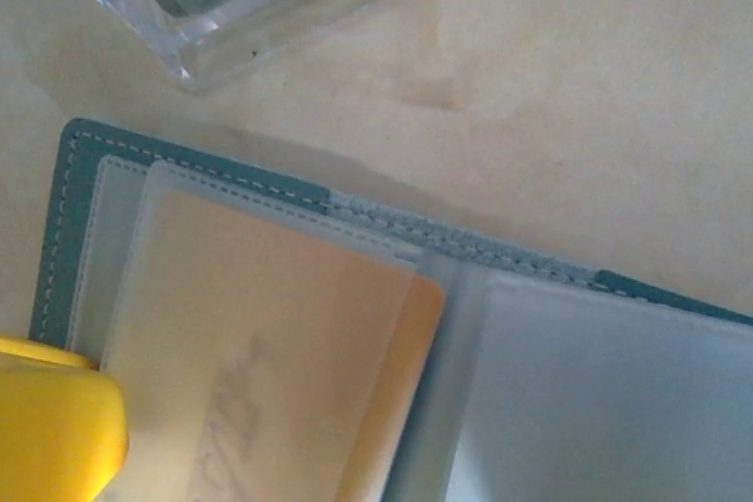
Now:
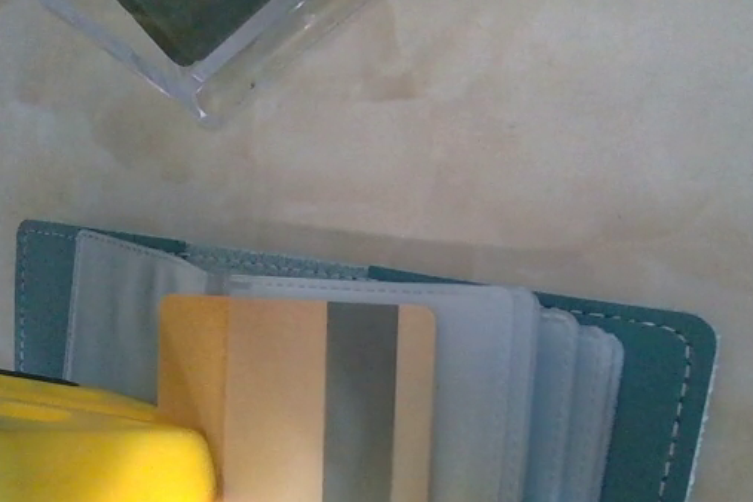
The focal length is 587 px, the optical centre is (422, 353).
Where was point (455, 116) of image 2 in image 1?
[497, 140]
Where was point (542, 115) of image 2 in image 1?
[594, 158]
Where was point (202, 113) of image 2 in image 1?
[185, 73]
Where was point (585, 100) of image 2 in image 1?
[642, 152]
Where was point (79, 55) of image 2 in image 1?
out of view
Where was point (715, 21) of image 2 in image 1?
out of view
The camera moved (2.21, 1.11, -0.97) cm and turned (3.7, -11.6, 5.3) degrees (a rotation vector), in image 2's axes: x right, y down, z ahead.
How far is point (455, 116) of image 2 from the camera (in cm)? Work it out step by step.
Match in image 1: (497, 140)
Lens distortion: small
Without the rotation = (497, 140) rotated by (-3.7, 11.6, -5.3) degrees = (600, 162)
Shift in x = 600 − 455 = 145 px
Pixels from centre = 600 − 422 = 178 px
Depth = (focal length × move right − pixels from centre × move ahead) / shift = (587 × 2.21 − 178 × (-0.97)) / 145 = (1297.27 − (-172.66)) / 145 = 1469.93 / 145 = 10.1 cm
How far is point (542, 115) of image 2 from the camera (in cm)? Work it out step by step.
Match in image 1: (594, 158)
Lens distortion: small
Without the rotation = (594, 158) rotated by (-3.7, 11.6, -5.3) degrees = (709, 164)
Shift in x = 709 − 542 = 167 px
Pixels from centre = 709 − 422 = 287 px
Depth = (focal length × move right − pixels from centre × move ahead) / shift = (587 × 2.21 − 287 × (-0.97)) / 167 = (1297.27 − (-278.39)) / 167 = 1575.66 / 167 = 9.4 cm
